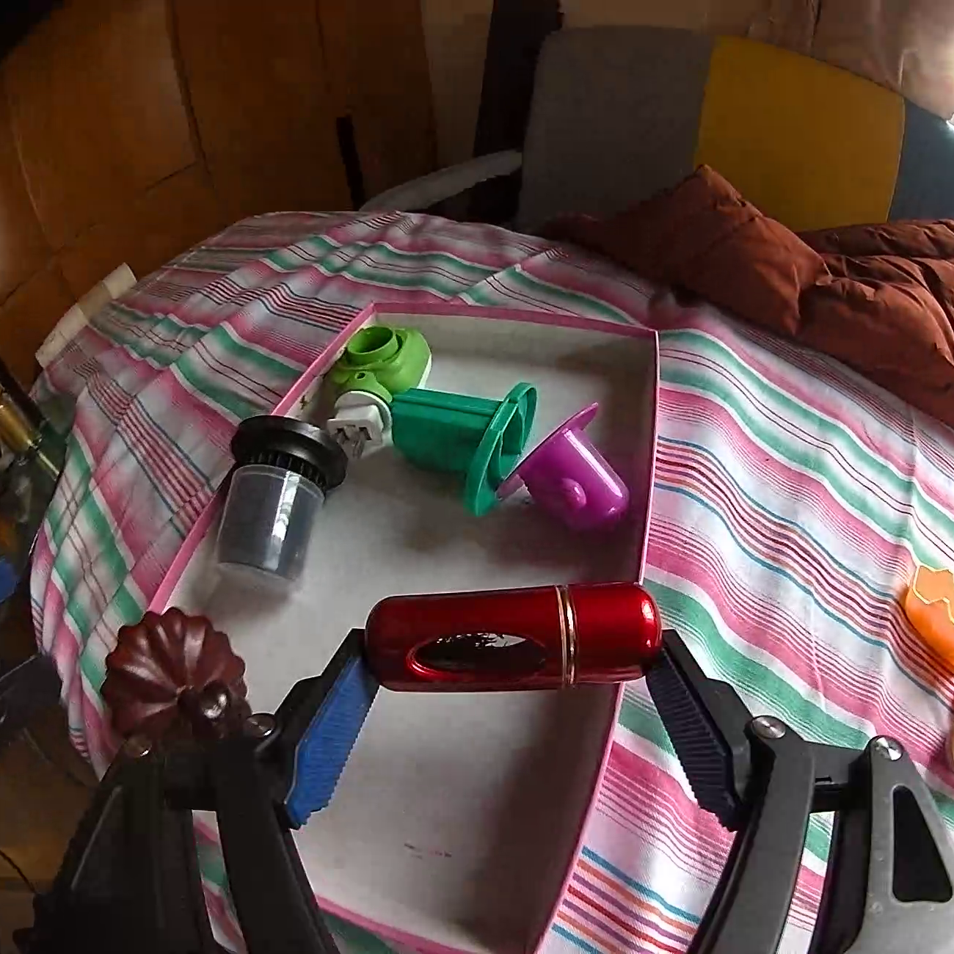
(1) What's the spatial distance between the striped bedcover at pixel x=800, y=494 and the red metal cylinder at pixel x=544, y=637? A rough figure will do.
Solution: About 19 centimeters, straight-line.
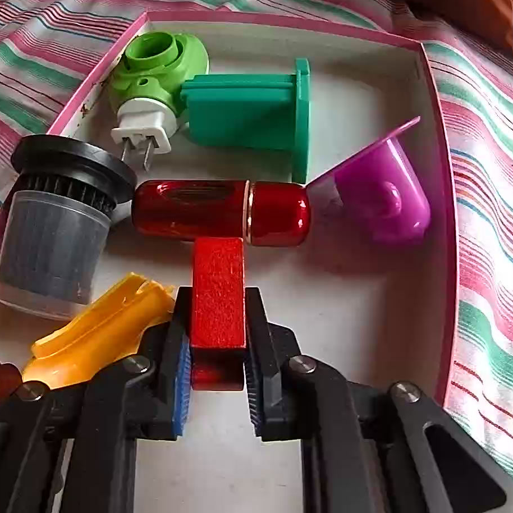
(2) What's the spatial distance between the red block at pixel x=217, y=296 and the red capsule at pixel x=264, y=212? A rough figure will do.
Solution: About 4 centimeters, straight-line.
